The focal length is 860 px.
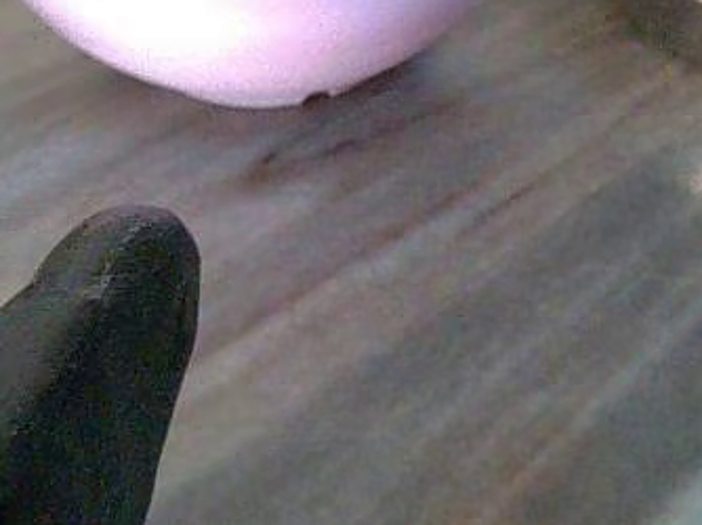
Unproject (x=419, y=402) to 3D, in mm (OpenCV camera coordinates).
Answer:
(12, 24, 148)

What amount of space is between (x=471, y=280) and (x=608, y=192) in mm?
44

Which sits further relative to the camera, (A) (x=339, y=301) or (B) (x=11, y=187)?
(B) (x=11, y=187)

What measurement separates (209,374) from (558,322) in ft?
0.21

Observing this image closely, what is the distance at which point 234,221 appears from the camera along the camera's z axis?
0.599 feet

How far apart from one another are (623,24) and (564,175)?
0.257ft

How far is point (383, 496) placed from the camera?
0.14 metres

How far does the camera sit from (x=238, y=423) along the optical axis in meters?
0.14

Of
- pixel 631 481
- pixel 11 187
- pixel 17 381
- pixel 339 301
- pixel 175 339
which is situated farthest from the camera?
pixel 11 187

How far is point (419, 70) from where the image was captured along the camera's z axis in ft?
0.74

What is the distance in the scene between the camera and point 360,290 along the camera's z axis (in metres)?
0.17

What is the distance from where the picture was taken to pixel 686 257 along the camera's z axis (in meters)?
0.17

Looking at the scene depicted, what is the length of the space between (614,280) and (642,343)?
0.02 metres

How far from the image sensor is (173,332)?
9.7cm

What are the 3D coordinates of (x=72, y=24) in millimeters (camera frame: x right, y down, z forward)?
(-61, -52, 188)

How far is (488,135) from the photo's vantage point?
8.06 inches

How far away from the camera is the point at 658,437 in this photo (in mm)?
141

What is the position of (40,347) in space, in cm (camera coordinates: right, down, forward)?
(-2.5, 0.7, 7.1)

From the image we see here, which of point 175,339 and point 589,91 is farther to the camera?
point 589,91

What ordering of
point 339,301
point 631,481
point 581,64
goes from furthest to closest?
point 581,64
point 339,301
point 631,481

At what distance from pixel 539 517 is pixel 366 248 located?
2.60 inches

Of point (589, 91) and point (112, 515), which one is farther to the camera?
point (589, 91)

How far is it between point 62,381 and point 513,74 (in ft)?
0.59
